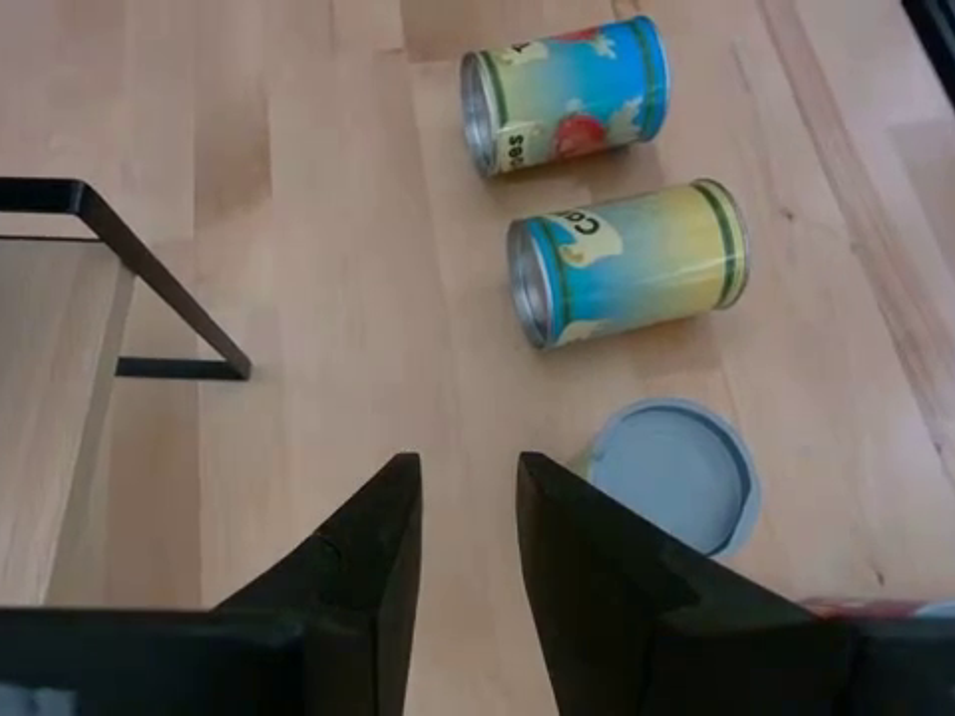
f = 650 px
Query: Reading the image line by line, starting at the top like a page of text, which of the yellow-labelled can at pixel (627, 259) or the upright can at pixel (669, 474) comes later?
Result: The upright can
Query: Turned upside down, would this picture show the blue-labelled can at pixel (564, 98) on the gripper's left?
Result: Yes
Query: Which of the blue-labelled can at pixel (564, 98) or the yellow-labelled can at pixel (627, 259) survives longer if the picture is cropped downward from its top?
Result: The yellow-labelled can
Query: If you had to nudge the upright can at pixel (669, 474) into the gripper's reach, which direction, left or right, in the camera frame would you nudge it?
Result: Left
